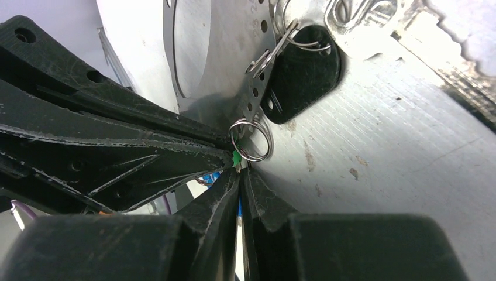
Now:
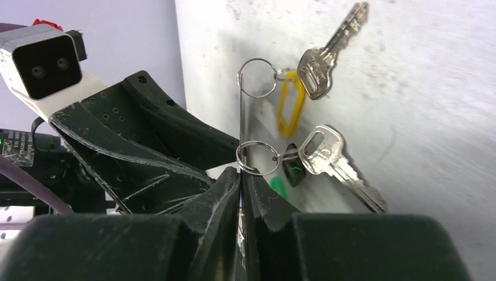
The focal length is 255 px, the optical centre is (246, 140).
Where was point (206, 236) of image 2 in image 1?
on the gripper
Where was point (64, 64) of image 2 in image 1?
out of view
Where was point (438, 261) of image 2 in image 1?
on the gripper
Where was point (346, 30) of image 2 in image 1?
out of view
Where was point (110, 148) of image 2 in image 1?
moved
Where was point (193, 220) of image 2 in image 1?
on the gripper
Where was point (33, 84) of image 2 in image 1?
out of view
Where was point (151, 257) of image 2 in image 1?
on the gripper
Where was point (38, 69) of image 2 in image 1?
out of view
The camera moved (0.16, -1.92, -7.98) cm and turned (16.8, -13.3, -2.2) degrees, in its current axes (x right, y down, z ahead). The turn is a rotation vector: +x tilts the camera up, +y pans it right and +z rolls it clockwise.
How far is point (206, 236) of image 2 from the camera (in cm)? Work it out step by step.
In image 1: it moves with the camera, so can't triangulate
Depth: about 5.4 cm
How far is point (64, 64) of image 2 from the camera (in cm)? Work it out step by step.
In image 1: out of view, so can't triangulate
Depth: about 19.0 cm
